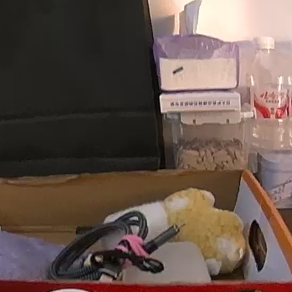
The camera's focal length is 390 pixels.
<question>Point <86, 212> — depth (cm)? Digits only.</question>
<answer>43.6</answer>
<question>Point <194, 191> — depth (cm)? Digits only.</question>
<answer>38.2</answer>
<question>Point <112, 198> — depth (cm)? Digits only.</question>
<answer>43.0</answer>
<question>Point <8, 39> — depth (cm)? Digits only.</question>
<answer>52.8</answer>
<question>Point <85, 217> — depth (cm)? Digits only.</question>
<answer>43.7</answer>
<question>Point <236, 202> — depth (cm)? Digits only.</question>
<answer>42.3</answer>
